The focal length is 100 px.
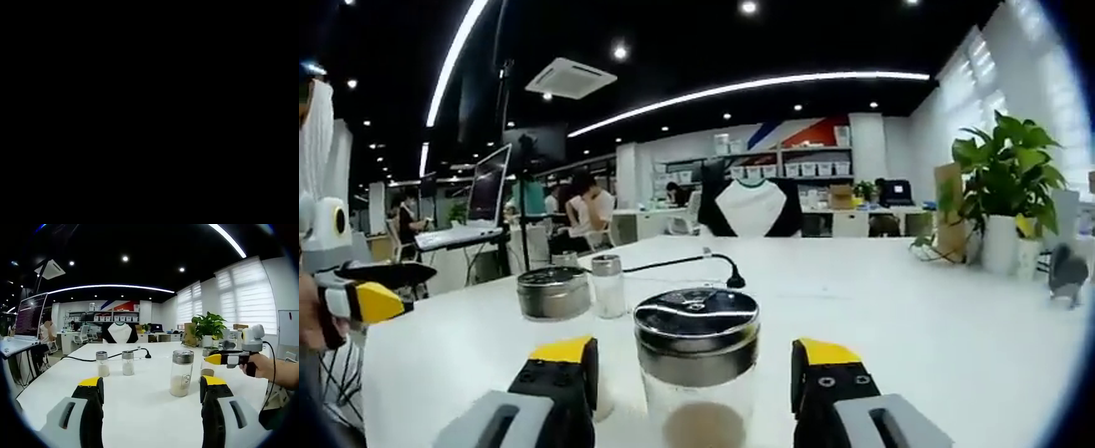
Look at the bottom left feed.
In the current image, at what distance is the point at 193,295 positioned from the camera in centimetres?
314.8

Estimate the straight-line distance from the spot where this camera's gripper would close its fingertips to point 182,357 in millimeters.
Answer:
112

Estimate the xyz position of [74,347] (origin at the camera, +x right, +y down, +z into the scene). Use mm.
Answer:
(-2549, 429, 2448)

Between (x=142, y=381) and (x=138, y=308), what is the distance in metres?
5.066

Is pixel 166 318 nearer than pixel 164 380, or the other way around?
pixel 164 380

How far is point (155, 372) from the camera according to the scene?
0.376 meters

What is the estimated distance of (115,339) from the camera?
1.113 m

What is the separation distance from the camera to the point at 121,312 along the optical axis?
4858 mm

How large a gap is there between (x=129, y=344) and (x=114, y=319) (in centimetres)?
419.0

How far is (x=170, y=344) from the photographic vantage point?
1074 mm

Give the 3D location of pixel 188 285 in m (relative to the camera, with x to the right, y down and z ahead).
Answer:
(1.394, -1.914, 3.279)

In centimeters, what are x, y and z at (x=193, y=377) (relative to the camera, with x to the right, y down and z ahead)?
(15.4, 15.9, 32.1)

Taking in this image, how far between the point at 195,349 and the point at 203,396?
0.803 m

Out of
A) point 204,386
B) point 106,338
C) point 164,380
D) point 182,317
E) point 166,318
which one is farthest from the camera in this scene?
point 166,318

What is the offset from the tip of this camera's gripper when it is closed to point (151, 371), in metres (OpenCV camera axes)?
(-0.003, 0.101, 0.265)

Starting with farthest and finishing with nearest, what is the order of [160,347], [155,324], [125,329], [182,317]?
[182,317]
[155,324]
[125,329]
[160,347]

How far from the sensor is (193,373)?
35.6 centimetres

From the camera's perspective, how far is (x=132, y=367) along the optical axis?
35.0 centimetres

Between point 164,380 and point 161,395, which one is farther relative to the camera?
point 164,380

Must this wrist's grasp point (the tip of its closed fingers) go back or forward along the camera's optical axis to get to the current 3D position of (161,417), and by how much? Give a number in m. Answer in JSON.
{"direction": "forward", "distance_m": 0.022}

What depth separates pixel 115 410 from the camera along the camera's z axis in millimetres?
156

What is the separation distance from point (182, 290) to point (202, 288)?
128.8 cm

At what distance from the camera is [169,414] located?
154mm

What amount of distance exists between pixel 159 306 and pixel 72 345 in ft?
15.811

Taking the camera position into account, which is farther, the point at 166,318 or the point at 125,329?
the point at 166,318

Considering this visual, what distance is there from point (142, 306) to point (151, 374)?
514.1 cm

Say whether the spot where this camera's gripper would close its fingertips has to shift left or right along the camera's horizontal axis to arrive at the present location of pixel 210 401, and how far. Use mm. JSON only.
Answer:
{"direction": "right", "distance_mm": 50}
